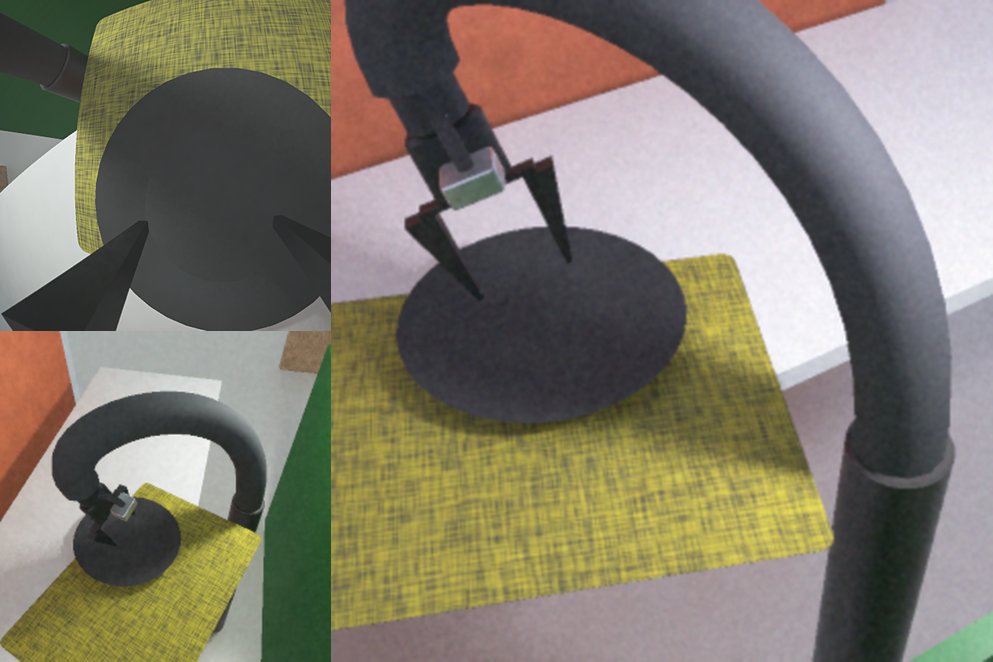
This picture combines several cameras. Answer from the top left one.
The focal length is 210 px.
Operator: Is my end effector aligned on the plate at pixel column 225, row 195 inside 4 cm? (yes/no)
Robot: yes
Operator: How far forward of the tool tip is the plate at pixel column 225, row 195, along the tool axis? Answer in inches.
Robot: That'd be 2.6 in.
